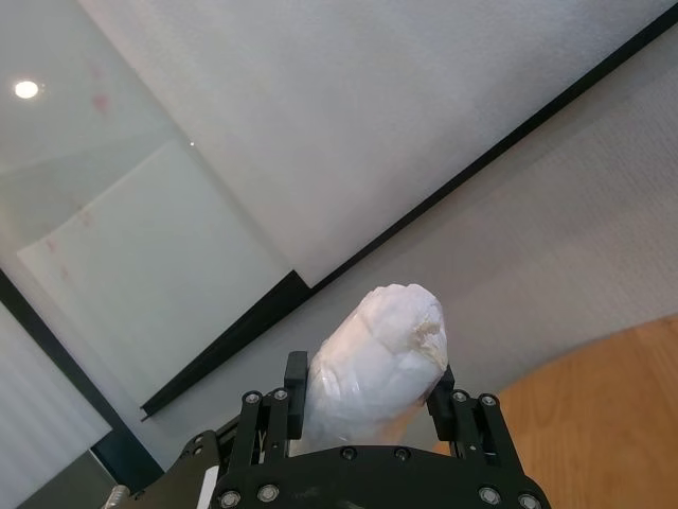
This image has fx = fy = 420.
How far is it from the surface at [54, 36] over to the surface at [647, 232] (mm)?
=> Straight line: 1025 millimetres.
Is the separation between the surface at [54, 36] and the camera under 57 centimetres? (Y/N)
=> N
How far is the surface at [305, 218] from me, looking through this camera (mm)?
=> Looks like 623 millimetres.
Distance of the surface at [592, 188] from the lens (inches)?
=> It's 16.1 inches away.
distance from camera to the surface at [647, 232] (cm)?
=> The depth is 40.1 centimetres.
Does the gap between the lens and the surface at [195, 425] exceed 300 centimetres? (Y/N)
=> N
